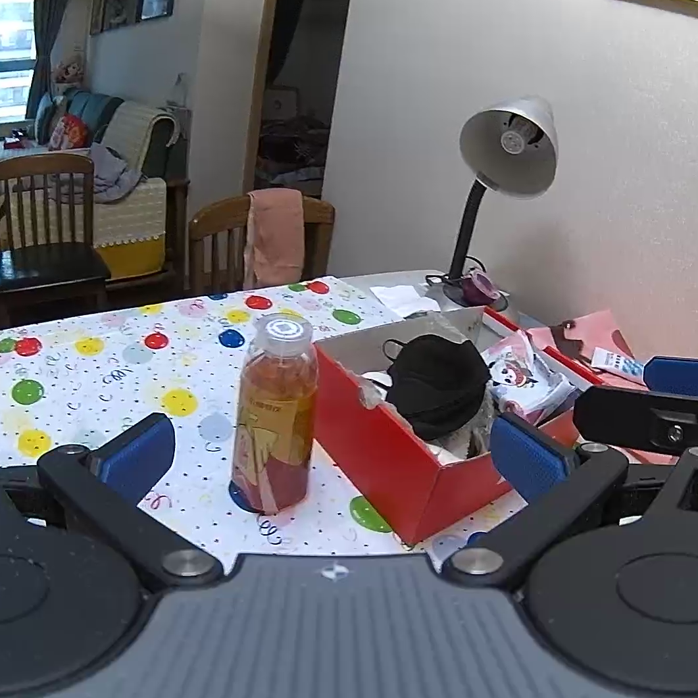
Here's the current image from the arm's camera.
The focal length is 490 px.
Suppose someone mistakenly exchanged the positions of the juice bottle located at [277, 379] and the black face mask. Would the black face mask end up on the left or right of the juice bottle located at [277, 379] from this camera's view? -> Left.
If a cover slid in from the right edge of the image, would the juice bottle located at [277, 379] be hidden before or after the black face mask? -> After.
